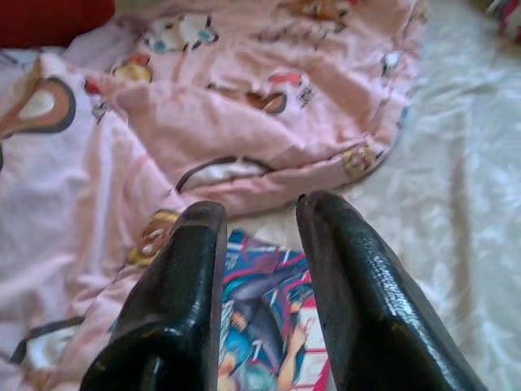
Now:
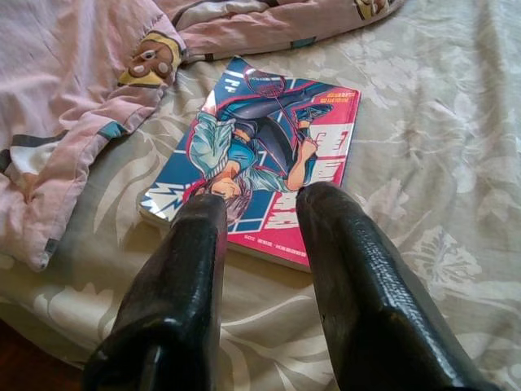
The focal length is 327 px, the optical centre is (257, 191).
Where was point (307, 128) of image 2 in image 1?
[297, 312]
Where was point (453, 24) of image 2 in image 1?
[434, 176]
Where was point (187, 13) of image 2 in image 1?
[193, 178]
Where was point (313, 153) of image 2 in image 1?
[303, 344]
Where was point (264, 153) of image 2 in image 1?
[258, 344]
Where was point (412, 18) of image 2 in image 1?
[397, 167]
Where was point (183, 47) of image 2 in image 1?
hidden
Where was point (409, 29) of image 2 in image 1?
[393, 180]
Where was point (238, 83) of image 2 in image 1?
[237, 256]
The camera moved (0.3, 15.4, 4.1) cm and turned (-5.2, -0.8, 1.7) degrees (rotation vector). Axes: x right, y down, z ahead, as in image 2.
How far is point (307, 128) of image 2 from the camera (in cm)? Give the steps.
In image 1: (297, 312)
Lens distortion: small
Corrected for the turn = (297, 312) rotated by (5.2, 0.8, -1.7) degrees = (303, 278)
Shift in y = 278 - 128 = 150 px
Pixels from centre = 278 - 191 = 87 px
Depth = (focal length * move down - pixels from centre * move ahead) / shift = (327 * 15.4 - 87 * 4.1) / 150 = (5035.8 - 356.7) / 150 = 4679.1 / 150 = 31.2 cm
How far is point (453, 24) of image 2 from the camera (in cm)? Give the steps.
In image 1: (434, 176)
Lens distortion: small
Corrected for the turn = (434, 176) rotated by (5.2, 0.8, -1.7) degrees = (441, 140)
Shift in y = 140 - 24 = 116 px
Pixels from centre = 140 - 191 = -51 px
Depth = (focal length * move down - pixels from centre * move ahead) / shift = (327 * 15.4 - (-51) * 4.1) / 116 = (5035.8 - (-209.1)) / 116 = 5244.9 / 116 = 45.2 cm
